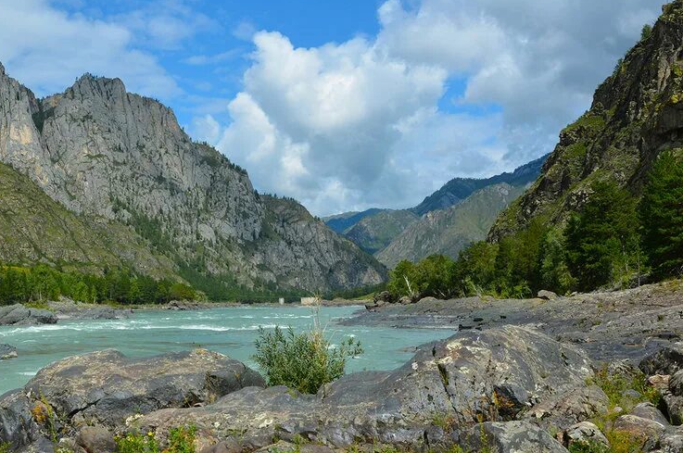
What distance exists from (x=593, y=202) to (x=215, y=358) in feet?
251

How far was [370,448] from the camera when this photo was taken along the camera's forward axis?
500 inches

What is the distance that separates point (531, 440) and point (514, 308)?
2492 inches

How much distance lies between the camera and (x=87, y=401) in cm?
1414

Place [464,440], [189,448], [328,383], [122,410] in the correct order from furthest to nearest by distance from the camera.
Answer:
[328,383] > [122,410] > [464,440] > [189,448]

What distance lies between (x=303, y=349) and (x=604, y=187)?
247ft

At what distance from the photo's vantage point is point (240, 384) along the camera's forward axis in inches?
660

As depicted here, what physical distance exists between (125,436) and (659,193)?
64.4 metres

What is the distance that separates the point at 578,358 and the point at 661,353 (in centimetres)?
212

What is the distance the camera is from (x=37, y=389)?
47.2 ft

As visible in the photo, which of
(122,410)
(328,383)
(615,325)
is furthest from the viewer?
(615,325)

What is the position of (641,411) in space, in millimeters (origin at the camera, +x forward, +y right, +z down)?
(12464, 6139, 3881)

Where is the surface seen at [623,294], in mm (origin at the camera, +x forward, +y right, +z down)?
(52804, 24090, 6084)

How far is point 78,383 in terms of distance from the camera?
14516 mm

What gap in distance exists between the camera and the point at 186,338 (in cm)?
7053

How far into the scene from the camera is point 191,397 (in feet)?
49.3

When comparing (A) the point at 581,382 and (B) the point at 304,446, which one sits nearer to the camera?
(B) the point at 304,446

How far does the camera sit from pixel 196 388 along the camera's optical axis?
49.9 ft

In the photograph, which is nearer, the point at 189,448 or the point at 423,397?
the point at 189,448

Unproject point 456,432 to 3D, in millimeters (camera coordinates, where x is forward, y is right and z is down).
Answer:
(12551, 2441, 4484)

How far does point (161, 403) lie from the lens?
1456 centimetres

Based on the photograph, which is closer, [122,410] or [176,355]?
[122,410]

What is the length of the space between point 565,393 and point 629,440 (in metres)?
3.21
